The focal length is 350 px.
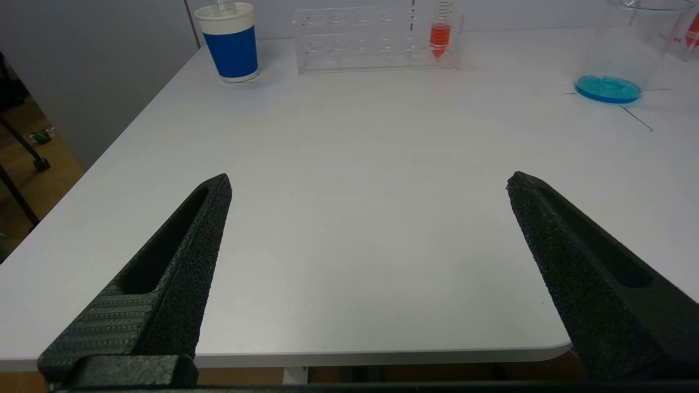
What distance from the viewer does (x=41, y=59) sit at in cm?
74.9

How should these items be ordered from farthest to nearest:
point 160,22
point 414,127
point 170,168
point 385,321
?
point 160,22
point 414,127
point 170,168
point 385,321

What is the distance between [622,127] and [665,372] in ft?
1.371

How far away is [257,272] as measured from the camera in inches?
10.45

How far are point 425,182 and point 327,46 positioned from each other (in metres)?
0.317

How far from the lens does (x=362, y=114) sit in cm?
43.4

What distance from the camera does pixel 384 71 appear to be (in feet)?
1.741

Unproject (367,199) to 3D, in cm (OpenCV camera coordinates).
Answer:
(2.0, 0.5, 31.8)

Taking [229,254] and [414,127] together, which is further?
[414,127]

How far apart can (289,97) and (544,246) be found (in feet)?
1.399

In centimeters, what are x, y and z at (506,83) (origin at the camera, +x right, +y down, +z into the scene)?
(22.0, -15.2, 48.0)

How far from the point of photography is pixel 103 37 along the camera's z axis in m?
0.707

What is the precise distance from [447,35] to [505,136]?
20.3cm

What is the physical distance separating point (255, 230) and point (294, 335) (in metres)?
0.103

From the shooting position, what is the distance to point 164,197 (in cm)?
33.4

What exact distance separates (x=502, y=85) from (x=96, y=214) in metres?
0.496

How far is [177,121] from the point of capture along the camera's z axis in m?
0.443

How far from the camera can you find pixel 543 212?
0.101m

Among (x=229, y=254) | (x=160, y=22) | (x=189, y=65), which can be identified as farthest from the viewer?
(x=160, y=22)

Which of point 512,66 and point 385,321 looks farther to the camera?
point 512,66

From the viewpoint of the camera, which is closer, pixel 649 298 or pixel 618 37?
pixel 649 298

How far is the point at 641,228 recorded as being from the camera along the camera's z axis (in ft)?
0.905

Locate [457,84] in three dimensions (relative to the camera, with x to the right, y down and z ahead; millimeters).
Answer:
(154, -151, 485)
